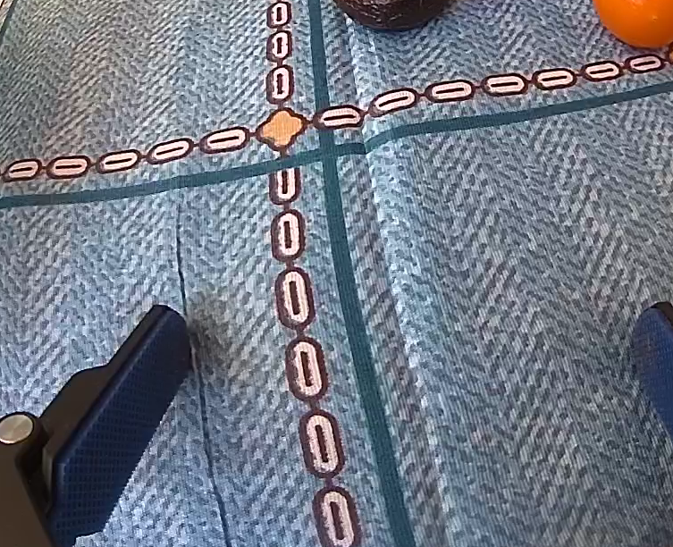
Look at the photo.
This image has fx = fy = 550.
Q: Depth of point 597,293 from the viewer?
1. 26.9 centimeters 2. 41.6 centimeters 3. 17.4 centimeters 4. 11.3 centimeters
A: 4
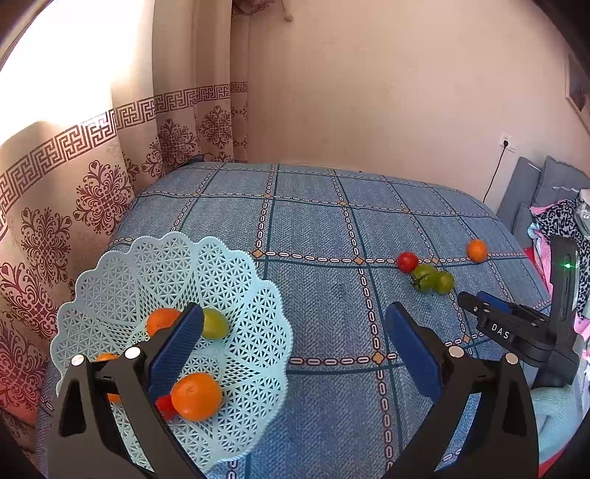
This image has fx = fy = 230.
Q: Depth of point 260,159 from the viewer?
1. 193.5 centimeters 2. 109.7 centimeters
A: 2
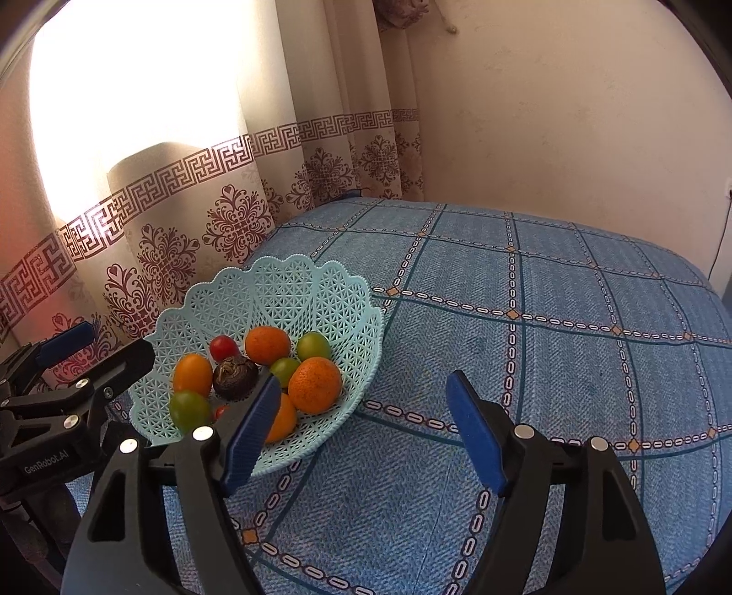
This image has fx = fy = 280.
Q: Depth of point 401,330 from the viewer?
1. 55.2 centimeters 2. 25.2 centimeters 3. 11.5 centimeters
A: 2
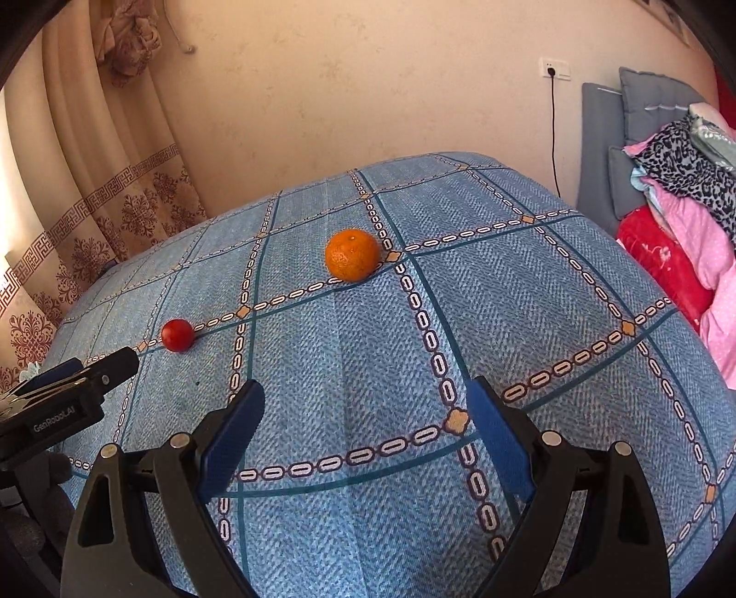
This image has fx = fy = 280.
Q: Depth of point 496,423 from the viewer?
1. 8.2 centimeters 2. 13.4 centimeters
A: 1
